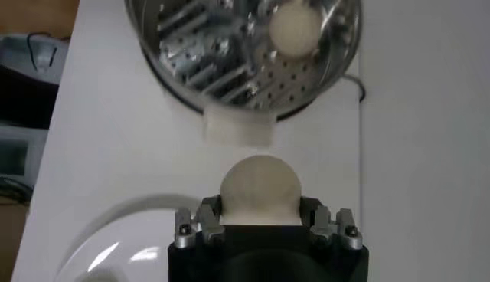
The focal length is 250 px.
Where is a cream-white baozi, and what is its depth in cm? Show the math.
Position in the image: (259, 188)
Edges: (220, 190), (301, 190)
Size in pixels = 301 − 220 = 81 px
True size ≈ 7.3 cm
Depth = focal length × true size ÷ size in pixels = 250 × 7.3 ÷ 81 = 22.5 cm
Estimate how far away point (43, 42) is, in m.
0.957
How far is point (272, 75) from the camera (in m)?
0.370
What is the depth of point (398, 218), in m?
0.525
